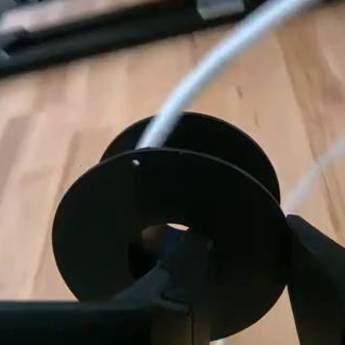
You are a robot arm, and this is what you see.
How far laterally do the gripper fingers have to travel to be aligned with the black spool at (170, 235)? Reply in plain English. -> Maybe 2.5 cm left.
